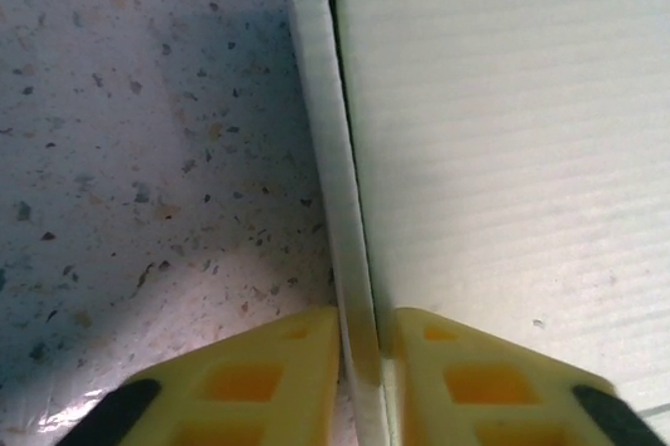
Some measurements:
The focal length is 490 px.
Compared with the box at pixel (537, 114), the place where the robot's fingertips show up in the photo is lower.
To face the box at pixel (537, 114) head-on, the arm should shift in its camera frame up.
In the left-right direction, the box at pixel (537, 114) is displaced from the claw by 3.4 centimetres right.
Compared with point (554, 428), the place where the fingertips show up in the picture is higher.
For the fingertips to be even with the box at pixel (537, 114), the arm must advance 2.4 centimetres.
